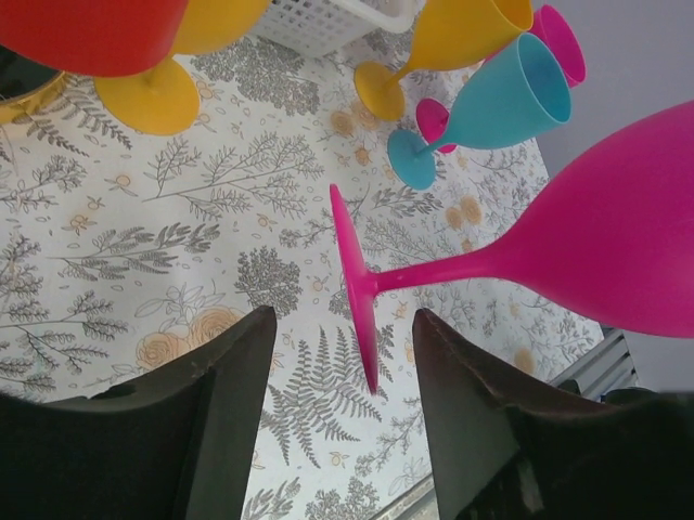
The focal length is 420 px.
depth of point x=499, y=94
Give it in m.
Its depth is about 0.357 m.

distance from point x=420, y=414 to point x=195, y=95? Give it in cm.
Just about 34.7 cm.

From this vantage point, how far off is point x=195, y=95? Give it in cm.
I'd estimate 34.2 cm.

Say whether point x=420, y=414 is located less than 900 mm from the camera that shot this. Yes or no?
yes

